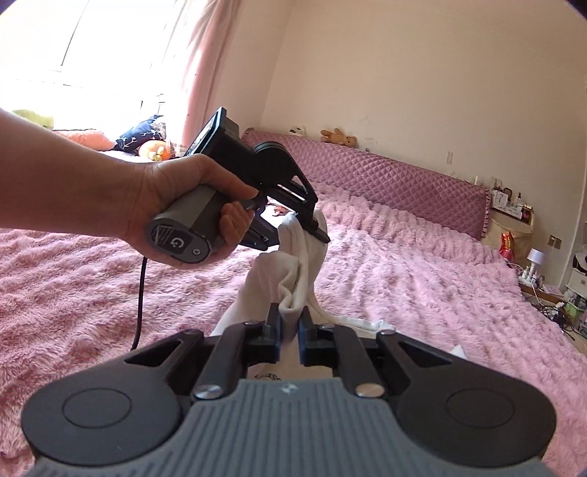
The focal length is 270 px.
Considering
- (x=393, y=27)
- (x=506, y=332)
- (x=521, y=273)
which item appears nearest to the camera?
(x=506, y=332)

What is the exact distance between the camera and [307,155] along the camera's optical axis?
2.039 m

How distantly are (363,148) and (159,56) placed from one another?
6.333ft

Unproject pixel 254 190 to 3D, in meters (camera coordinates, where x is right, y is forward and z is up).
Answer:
(-0.031, 0.235, 0.049)

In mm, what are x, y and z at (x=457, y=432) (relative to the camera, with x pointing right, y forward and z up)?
(34, 39, -38)

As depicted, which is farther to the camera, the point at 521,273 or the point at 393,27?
the point at 393,27

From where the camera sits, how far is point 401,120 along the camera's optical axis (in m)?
1.954

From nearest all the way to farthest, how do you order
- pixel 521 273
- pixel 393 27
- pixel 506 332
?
pixel 506 332 < pixel 521 273 < pixel 393 27

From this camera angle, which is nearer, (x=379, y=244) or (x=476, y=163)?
(x=379, y=244)

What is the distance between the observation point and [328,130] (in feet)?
7.131

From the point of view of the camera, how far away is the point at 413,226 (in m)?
1.549

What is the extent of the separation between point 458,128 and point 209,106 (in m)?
1.920

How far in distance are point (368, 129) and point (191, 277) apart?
2.076m

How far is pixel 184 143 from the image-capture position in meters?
1.470

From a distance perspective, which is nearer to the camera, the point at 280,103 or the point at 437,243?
the point at 437,243

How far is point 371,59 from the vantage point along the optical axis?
191.9 centimetres

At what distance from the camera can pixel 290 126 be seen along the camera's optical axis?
89.60 inches

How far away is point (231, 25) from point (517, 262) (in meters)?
2.561

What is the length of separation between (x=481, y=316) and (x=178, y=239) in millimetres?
729

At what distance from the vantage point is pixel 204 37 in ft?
4.252

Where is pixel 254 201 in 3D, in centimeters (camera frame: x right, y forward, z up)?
(-3.2, 24.4, 4.1)

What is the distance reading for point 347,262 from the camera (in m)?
0.821

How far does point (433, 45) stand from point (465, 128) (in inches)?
32.30
